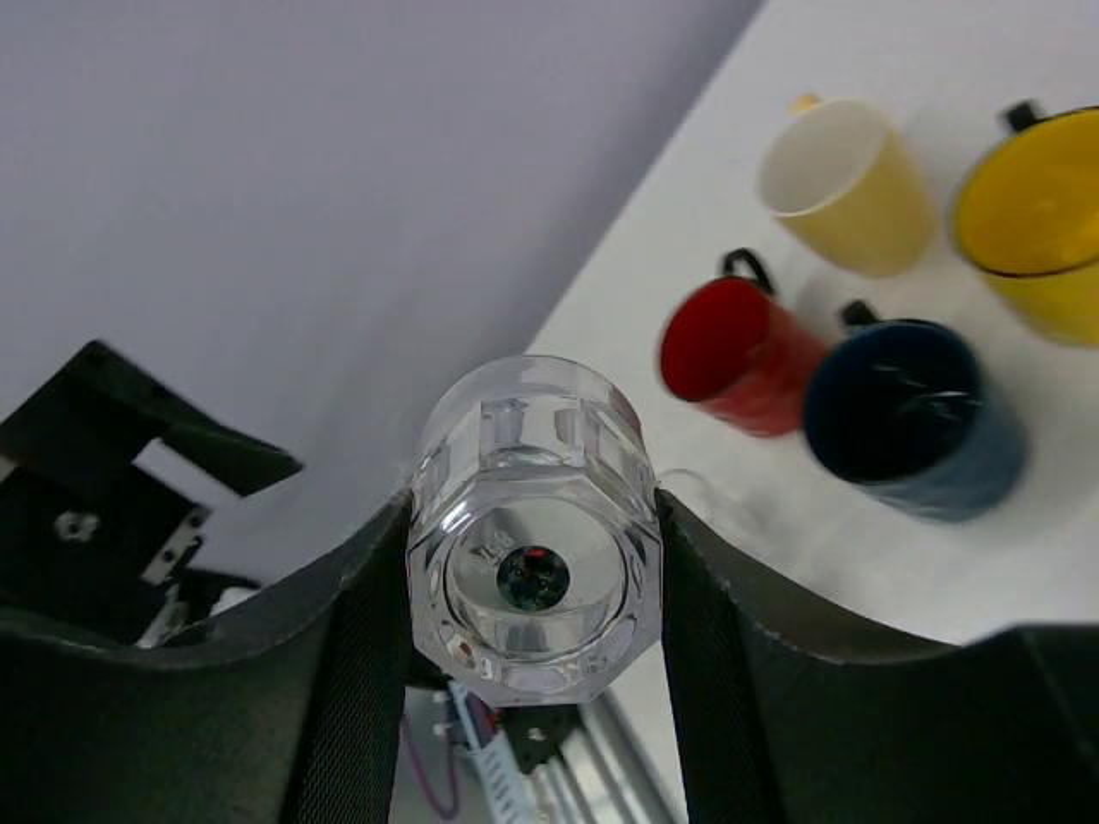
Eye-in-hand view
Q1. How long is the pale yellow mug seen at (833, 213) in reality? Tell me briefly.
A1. Estimated 11.4 cm.

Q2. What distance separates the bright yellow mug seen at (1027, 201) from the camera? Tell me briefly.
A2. 34.3 cm.

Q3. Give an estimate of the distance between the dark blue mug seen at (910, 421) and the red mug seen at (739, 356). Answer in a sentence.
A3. It comes to 13.5 cm.

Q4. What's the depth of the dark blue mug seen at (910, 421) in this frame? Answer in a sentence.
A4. It's 38.6 cm away.

